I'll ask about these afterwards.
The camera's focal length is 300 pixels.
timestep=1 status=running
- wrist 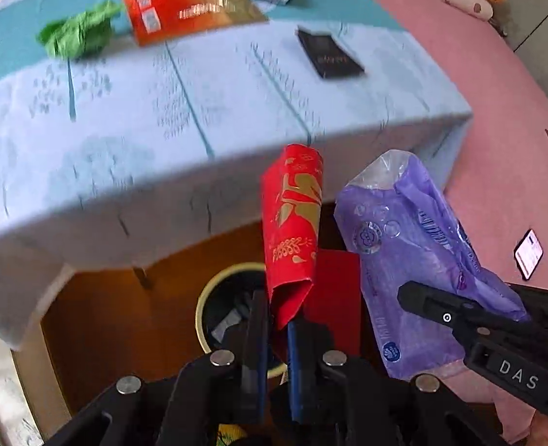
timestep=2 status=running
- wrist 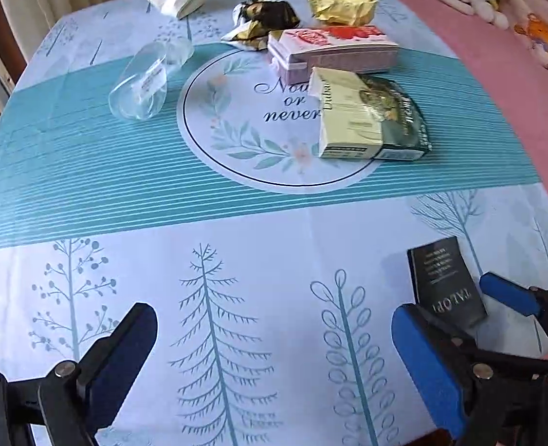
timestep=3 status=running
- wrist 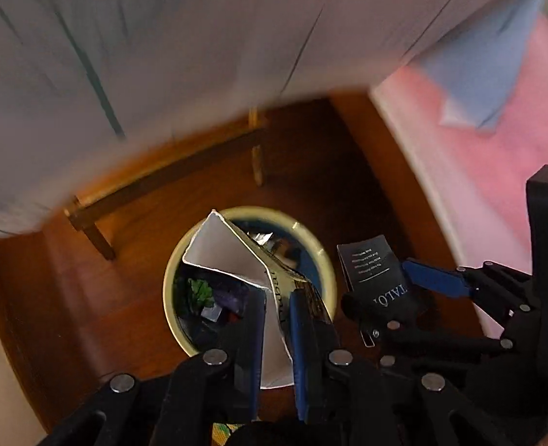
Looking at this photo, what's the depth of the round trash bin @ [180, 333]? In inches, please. The camera's distance to the round trash bin @ [180, 333] comes out to 14.0 inches.
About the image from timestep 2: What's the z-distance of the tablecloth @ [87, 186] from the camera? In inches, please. The scene depth at the tablecloth @ [87, 186] is 8.2 inches.
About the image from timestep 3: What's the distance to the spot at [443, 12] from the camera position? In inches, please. The spot at [443, 12] lies at roughly 5.9 inches from the camera.
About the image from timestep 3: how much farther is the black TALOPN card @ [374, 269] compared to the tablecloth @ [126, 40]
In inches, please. Relative to the tablecloth @ [126, 40], the black TALOPN card @ [374, 269] is further back by 4.8 inches.
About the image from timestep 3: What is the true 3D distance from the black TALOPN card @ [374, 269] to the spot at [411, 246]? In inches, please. The segment joining the black TALOPN card @ [374, 269] and the spot at [411, 246] has a length of 18.1 inches.
